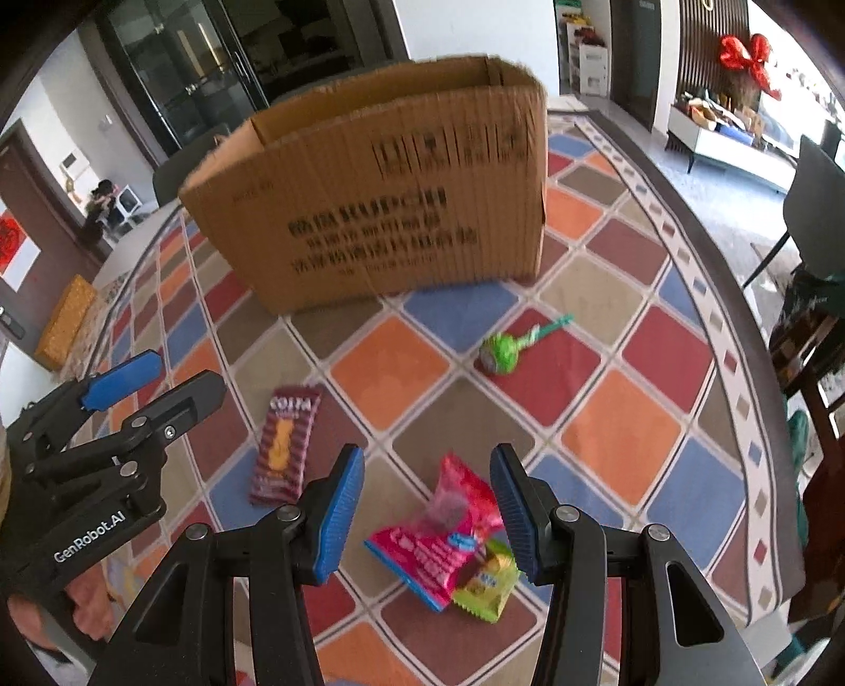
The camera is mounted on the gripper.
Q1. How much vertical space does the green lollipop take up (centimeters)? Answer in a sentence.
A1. It stands 2.4 cm high.

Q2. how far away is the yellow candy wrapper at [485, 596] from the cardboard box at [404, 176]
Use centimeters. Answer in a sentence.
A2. It comes to 22.9 cm.

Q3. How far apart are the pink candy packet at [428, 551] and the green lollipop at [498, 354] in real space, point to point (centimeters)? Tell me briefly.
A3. Close to 11.7 cm.

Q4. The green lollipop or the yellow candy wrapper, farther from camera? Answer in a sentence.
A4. The green lollipop, it's more distant.

